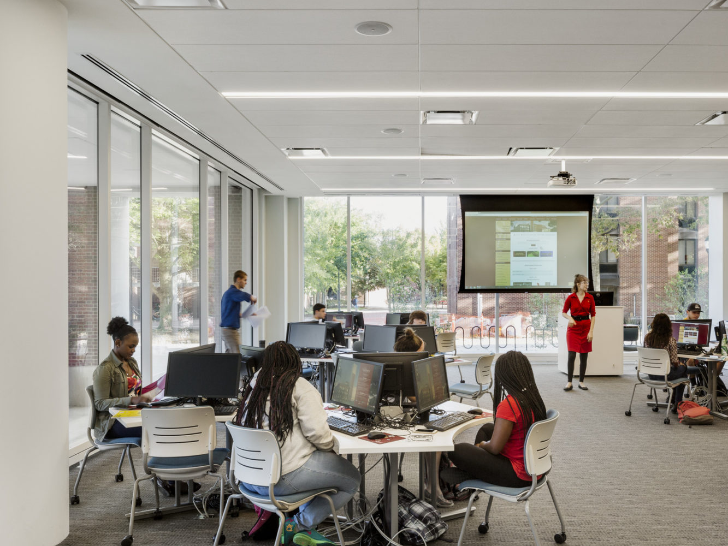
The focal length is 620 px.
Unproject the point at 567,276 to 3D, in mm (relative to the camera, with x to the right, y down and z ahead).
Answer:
(4038, 73, 12292)

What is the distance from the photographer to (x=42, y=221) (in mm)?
3706

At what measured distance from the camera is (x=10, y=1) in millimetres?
3568

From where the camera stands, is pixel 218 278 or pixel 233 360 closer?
pixel 233 360

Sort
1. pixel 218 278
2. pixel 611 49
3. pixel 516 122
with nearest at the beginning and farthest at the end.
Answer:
pixel 611 49
pixel 516 122
pixel 218 278

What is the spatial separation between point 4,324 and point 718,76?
5.49 metres

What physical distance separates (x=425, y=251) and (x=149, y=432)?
935 cm

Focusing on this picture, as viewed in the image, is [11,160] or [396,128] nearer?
[11,160]

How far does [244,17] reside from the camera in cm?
394

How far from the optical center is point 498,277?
12.2 metres

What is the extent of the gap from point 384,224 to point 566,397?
5.46 m

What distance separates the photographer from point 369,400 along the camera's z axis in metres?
3.98

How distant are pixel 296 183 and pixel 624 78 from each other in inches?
259

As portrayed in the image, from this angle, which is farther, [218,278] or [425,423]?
[218,278]

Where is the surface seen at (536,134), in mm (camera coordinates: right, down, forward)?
(1965, -1585, 7095)

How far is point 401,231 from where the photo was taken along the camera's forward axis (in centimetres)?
1281

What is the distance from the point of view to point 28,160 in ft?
11.9

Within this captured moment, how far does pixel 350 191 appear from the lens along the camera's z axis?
12.3 meters

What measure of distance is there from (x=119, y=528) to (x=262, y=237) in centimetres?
850

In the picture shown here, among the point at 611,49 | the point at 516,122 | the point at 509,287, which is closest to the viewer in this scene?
the point at 611,49

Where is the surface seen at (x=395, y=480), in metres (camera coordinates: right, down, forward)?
(0.18, 1.20, 3.57)

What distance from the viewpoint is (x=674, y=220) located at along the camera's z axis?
500 inches

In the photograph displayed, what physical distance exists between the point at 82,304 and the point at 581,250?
9.51 meters
